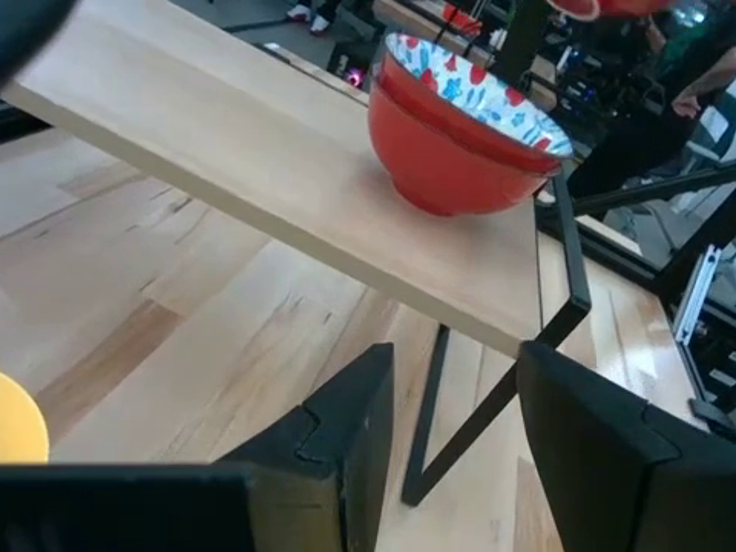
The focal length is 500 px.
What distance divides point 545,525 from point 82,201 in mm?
418

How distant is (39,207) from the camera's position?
0.383 m

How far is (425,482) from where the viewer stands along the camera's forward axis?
29.1 cm

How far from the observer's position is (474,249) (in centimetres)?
27.1

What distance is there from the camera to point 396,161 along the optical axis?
257 millimetres

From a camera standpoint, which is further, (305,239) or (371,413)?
(305,239)

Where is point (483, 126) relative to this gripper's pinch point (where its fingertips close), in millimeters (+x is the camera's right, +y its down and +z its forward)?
(32, -87, 112)

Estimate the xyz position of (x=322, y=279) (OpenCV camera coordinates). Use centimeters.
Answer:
(-3.8, 0.4, 44.2)

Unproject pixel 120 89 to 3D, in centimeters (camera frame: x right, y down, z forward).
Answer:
(-12.0, -9.1, 25.4)

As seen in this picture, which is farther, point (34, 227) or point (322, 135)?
point (34, 227)

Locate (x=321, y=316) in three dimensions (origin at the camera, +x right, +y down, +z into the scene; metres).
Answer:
(-0.037, 0.033, 0.406)

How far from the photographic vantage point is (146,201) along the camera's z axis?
0.433 m

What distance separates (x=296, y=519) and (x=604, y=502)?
0.047 m

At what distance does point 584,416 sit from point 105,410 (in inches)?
11.04

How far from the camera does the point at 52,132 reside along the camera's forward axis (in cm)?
45.7

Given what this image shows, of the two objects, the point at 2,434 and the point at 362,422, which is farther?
the point at 2,434

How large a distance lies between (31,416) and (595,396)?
0.231 m

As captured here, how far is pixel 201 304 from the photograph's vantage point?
36.9 centimetres

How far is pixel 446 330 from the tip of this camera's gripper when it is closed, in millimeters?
351

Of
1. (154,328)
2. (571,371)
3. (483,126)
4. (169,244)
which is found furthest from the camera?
(169,244)

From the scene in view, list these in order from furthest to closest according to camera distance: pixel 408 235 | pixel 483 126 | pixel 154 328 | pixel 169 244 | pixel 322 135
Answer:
1. pixel 169 244
2. pixel 154 328
3. pixel 322 135
4. pixel 408 235
5. pixel 483 126

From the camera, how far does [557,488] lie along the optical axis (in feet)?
0.270

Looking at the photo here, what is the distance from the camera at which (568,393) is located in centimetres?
7.7

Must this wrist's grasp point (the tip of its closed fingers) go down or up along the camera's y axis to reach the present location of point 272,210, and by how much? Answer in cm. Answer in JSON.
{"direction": "up", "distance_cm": 4.9}

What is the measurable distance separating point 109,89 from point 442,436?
0.291 m

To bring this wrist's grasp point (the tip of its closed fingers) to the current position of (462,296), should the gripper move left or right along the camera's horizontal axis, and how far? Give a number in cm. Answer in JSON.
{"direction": "right", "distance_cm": 2.4}

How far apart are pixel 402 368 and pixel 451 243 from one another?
15.8 centimetres
